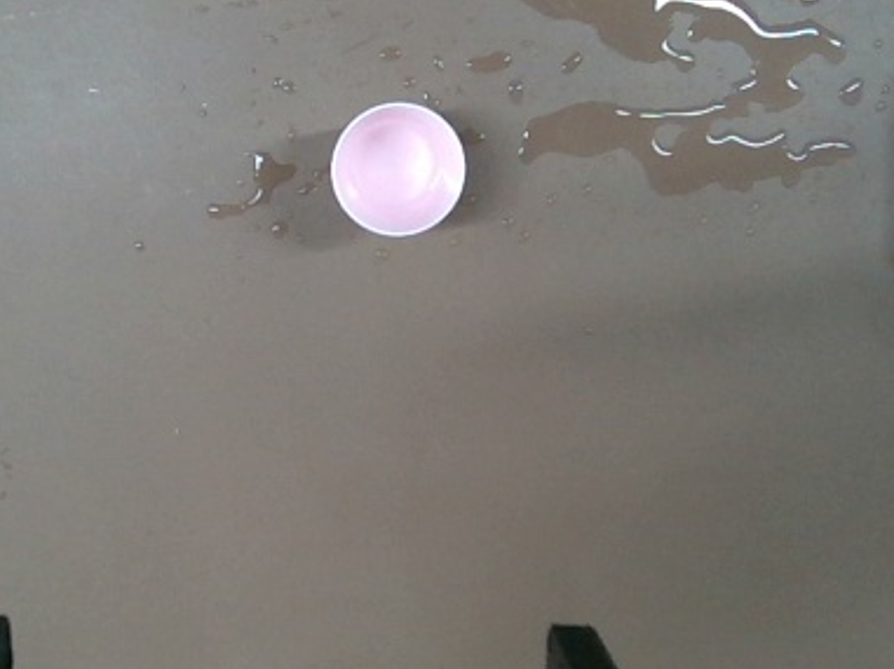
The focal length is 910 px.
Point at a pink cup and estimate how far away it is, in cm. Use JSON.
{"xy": [395, 163], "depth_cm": 59.4}
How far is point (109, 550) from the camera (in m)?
0.674
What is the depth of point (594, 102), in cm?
59.7
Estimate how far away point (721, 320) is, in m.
0.628
